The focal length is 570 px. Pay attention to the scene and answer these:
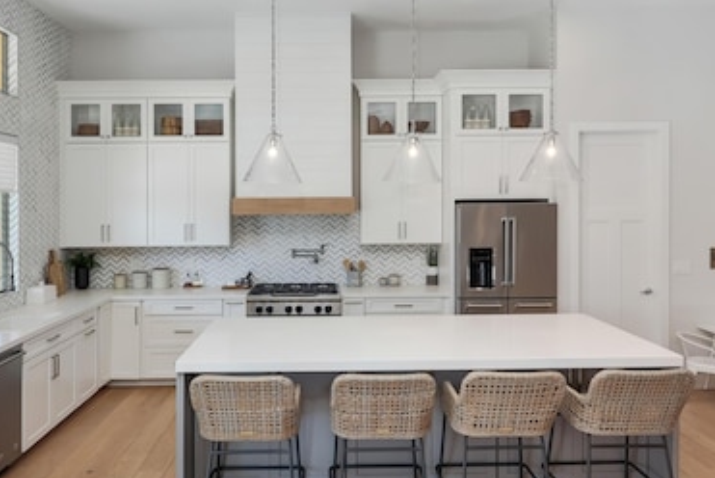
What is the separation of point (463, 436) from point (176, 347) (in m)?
2.95

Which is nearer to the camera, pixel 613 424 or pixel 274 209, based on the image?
pixel 613 424

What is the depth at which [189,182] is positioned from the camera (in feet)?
16.8

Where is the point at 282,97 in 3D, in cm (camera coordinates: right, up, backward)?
(-66, 125, -490)

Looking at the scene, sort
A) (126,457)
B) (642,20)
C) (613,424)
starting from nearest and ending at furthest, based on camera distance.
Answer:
(613,424) < (126,457) < (642,20)

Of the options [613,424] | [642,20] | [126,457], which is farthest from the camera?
[642,20]

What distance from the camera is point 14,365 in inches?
132

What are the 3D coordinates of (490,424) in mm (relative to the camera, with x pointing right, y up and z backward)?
(609, -852, -2713)

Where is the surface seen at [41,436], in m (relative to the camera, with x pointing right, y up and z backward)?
(-2.13, -1.32, -3.80)

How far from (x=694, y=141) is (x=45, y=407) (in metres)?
5.50

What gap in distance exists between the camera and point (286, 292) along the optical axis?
510cm

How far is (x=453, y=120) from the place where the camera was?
16.1 feet

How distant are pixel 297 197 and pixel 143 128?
1.56m

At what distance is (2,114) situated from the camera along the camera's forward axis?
163 inches

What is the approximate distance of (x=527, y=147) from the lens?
16.2 feet

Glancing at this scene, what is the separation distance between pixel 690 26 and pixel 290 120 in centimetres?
352

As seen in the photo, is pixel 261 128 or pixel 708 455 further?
pixel 261 128

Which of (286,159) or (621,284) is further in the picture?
(621,284)

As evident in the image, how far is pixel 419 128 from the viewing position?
5.18 metres

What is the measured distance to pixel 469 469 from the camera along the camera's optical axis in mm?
3238

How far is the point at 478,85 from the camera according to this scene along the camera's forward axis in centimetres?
491

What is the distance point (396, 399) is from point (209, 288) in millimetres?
3183

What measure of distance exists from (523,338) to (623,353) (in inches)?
19.8
